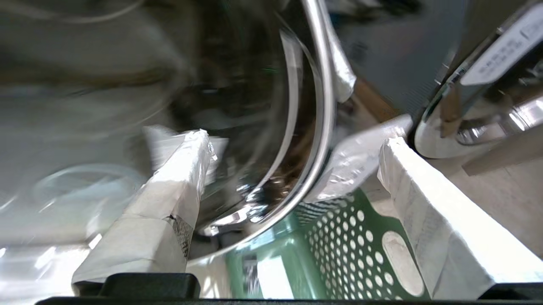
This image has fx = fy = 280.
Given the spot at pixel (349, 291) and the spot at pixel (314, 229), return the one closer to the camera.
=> spot at pixel (349, 291)
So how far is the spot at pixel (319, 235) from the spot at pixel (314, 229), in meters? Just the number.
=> 0.018
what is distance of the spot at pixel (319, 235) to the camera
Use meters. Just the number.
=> 0.609
